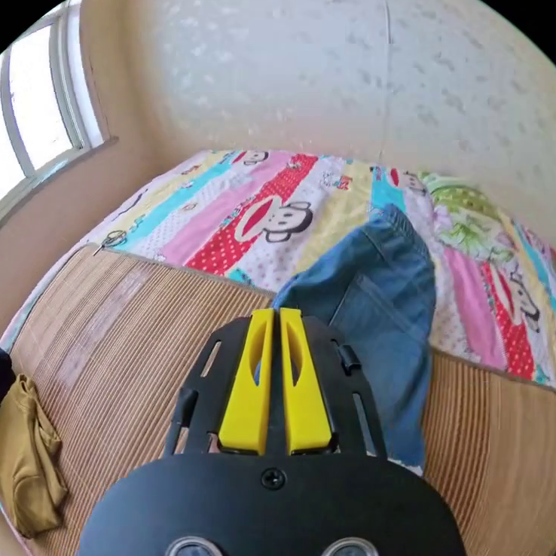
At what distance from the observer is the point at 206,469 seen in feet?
0.12

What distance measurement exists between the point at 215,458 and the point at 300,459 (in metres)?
0.02

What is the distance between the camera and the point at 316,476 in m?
0.04

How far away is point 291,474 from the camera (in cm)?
3.7

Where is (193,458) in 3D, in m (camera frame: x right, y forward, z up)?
(-0.022, 0.039, -0.046)

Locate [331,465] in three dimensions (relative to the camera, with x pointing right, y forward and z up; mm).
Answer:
(15, 39, -47)

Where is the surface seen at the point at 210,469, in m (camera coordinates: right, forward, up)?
(-0.017, 0.037, -0.047)

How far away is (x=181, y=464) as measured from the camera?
3.7 cm

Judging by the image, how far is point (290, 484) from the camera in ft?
0.11

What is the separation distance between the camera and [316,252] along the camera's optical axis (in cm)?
45.8

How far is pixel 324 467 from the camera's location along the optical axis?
0.04 meters

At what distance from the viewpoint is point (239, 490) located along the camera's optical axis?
0.107ft

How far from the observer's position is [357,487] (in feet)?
0.11
